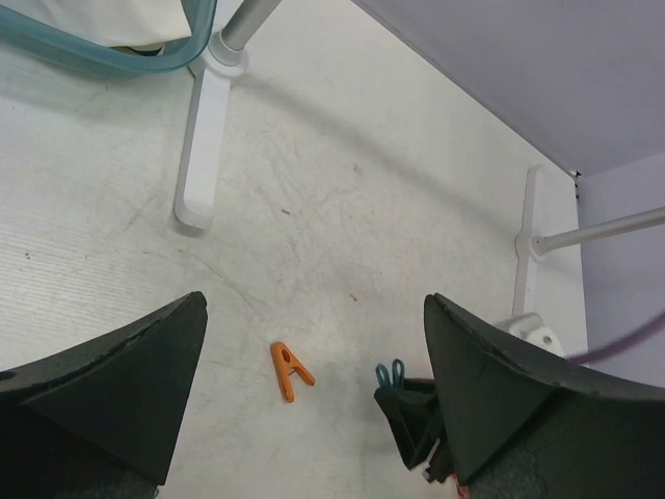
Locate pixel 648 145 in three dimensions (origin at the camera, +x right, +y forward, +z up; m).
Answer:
(0.672, 0.851, 0.230)

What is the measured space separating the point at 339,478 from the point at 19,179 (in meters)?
0.397

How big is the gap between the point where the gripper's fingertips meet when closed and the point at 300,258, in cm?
29.8

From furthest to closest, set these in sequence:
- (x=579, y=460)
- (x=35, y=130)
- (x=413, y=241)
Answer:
(x=413, y=241) > (x=35, y=130) > (x=579, y=460)

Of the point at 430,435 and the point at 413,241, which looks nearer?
the point at 430,435

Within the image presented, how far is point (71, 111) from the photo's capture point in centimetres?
33.8

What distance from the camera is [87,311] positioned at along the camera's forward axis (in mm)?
319

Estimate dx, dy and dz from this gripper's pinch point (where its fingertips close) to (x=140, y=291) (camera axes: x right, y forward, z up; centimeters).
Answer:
(-15.6, 19.5, -1.4)

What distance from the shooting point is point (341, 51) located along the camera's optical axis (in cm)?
54.9

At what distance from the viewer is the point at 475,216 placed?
66.2 centimetres

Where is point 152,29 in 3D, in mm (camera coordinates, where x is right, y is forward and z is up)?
(-135, 307, 171)

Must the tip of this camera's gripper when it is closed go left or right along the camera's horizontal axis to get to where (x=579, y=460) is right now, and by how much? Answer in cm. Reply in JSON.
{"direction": "right", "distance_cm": 4.1}

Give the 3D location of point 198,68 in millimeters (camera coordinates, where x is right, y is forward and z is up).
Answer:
(-129, 397, 182)

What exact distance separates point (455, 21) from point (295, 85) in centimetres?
31.3

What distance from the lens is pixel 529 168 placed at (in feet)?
2.646

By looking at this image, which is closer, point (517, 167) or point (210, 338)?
point (210, 338)

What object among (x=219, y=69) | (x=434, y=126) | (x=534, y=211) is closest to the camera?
(x=219, y=69)

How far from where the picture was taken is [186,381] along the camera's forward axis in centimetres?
12.8

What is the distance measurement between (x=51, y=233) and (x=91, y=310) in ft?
0.220

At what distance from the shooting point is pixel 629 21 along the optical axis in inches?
23.52

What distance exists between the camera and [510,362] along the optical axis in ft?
0.274

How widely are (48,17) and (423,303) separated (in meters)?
0.477

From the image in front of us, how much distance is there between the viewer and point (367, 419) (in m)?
0.456

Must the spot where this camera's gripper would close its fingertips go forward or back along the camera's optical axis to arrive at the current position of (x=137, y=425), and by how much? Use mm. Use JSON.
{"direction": "back", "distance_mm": 54}

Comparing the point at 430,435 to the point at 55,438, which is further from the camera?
the point at 430,435

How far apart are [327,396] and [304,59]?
40.0 centimetres

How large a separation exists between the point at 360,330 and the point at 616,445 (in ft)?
1.404
